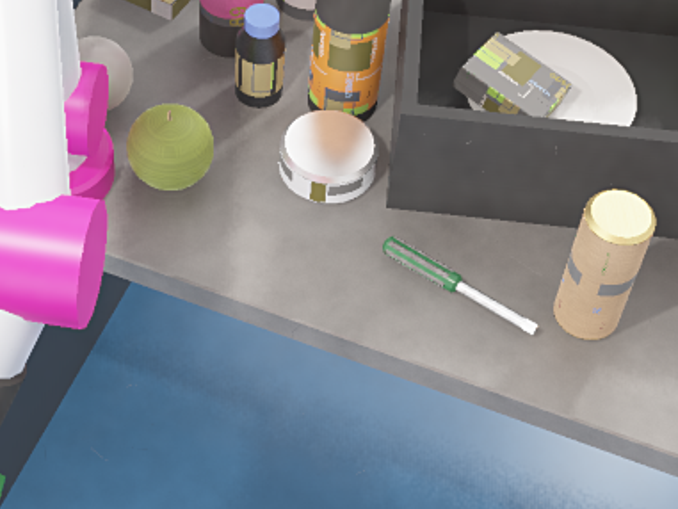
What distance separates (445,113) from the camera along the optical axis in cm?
119.3

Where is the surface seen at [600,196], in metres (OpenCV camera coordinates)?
(0.197, -0.044, 1.133)

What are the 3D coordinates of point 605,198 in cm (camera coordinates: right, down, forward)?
(20.1, -4.3, 113.2)

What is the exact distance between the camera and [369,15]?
4.043 feet

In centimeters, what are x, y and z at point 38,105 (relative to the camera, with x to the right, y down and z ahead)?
(-17.3, -8.6, 84.6)

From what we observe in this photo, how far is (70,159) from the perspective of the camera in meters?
1.225

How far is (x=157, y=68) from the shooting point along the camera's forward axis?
4.479 ft

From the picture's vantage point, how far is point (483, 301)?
1.217 metres

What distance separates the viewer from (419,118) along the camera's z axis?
1.192 meters

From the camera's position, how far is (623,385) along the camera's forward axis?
3.913ft

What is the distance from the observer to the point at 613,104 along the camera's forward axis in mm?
1361

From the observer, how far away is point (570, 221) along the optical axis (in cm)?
128.0
